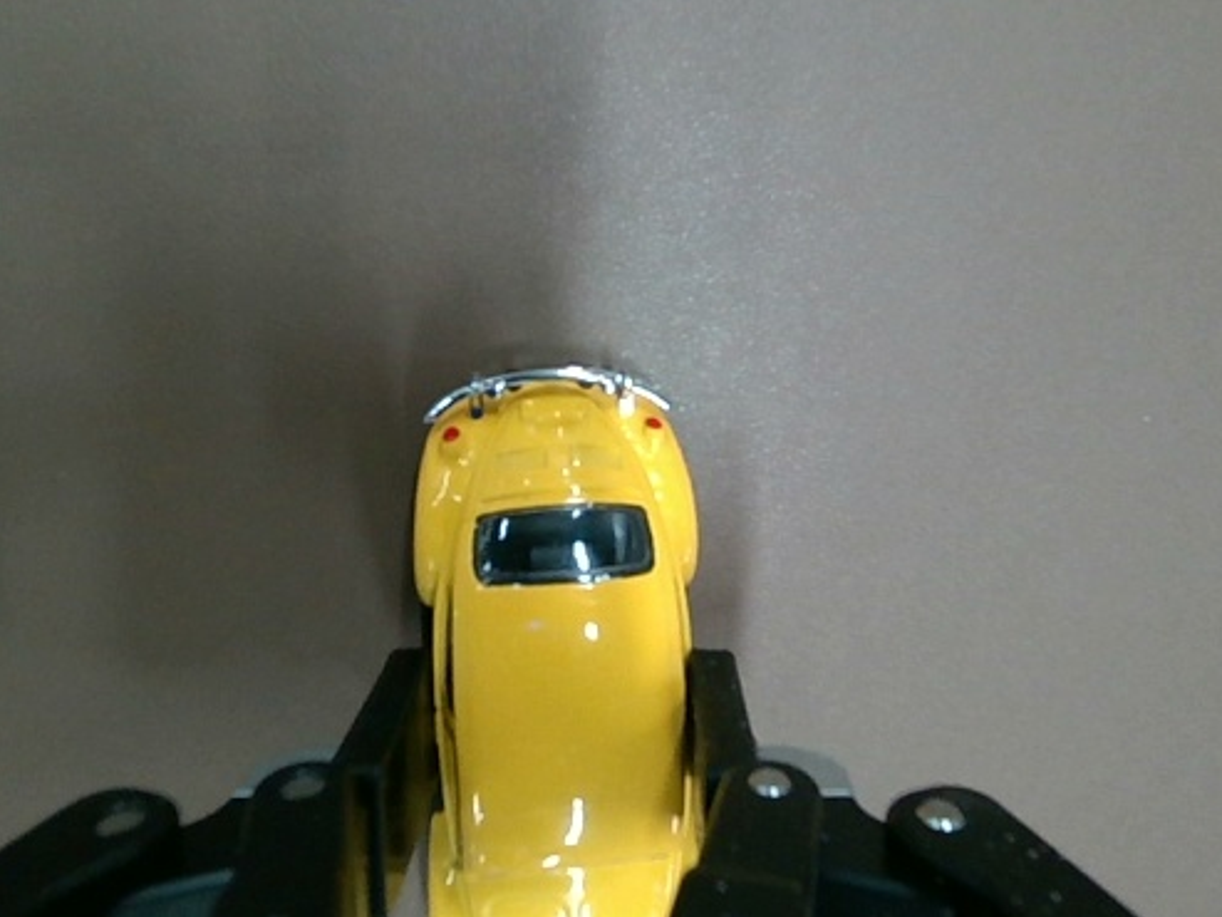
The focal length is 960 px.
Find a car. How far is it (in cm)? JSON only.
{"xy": [553, 496], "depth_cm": 14.0}
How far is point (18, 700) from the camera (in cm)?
15.1
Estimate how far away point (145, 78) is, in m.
0.144
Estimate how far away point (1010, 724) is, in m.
0.170
